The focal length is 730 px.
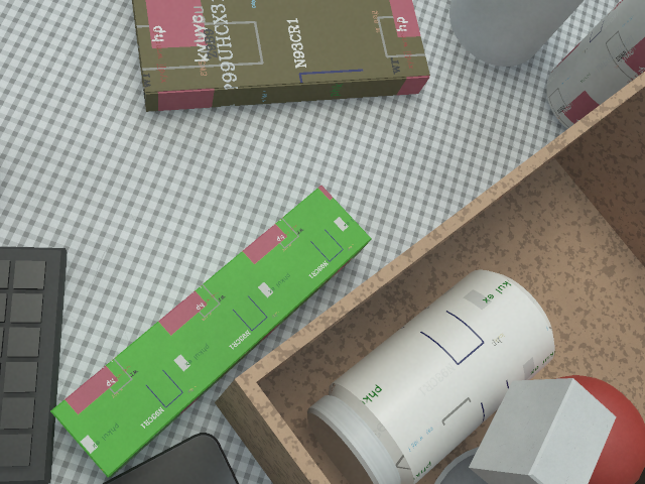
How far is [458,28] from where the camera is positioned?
0.538 meters

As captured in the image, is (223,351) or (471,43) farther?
(471,43)

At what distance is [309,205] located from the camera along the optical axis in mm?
438

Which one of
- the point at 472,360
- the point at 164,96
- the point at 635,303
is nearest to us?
the point at 472,360

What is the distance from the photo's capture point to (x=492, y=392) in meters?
0.399

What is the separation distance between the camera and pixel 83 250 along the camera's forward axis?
440 millimetres

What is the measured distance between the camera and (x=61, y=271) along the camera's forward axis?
421 mm

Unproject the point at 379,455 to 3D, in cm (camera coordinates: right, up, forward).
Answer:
(2.9, -10.8, 37.2)

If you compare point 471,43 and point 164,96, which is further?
point 471,43

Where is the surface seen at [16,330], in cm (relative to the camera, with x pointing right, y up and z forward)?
(-16.8, -4.8, 40.3)

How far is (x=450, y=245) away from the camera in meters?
0.489

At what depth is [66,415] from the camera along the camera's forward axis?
376 millimetres

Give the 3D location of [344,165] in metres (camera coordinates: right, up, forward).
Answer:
(0.015, 0.051, 0.493)

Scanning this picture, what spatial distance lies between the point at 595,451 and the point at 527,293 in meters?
0.101

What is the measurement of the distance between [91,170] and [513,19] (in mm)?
294

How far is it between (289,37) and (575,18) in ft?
0.787

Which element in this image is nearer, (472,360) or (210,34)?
(472,360)

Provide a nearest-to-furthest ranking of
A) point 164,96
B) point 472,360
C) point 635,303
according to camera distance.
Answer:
point 472,360 → point 164,96 → point 635,303

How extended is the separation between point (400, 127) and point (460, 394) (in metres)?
0.203

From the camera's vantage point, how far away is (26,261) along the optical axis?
1.360 ft

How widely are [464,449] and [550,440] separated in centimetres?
12.3

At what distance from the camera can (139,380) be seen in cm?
38.8

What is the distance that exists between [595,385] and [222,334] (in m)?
0.206
